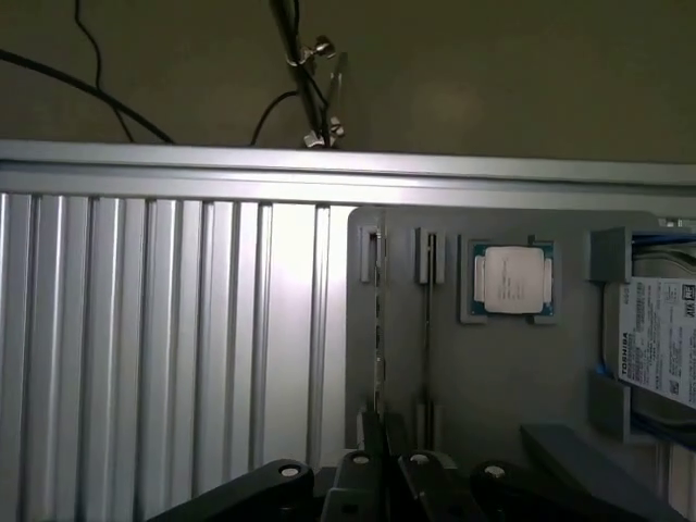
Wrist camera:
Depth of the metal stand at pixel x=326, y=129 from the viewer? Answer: 745 millimetres
